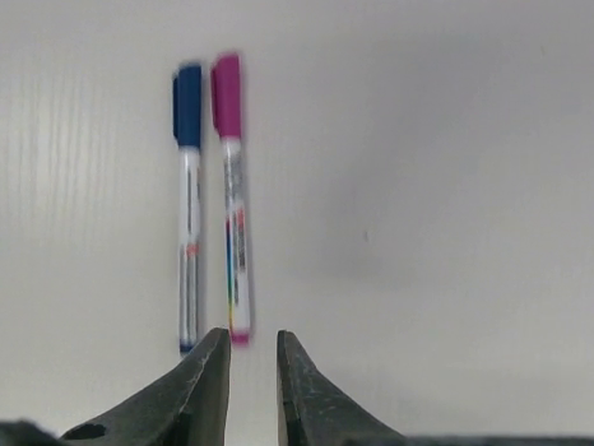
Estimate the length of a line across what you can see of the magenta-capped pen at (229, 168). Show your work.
Real size ~ 14.4 cm
Edges: (225, 55), (237, 343)
Size in the image = sqrt((237 - 225)**2 + (343 - 55)**2) = 288 px
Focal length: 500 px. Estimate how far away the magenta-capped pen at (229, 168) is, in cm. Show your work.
Distance = focal length * real size / size in the image = 500 * 14.4 / 288 = 25.0 cm
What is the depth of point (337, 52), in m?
0.26
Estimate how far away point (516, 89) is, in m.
0.26
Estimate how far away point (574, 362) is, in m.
0.26
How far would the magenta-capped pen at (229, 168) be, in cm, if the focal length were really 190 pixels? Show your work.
Distance = focal length * real size / size in the image = 190 * 14.4 / 288 = 9.5 cm
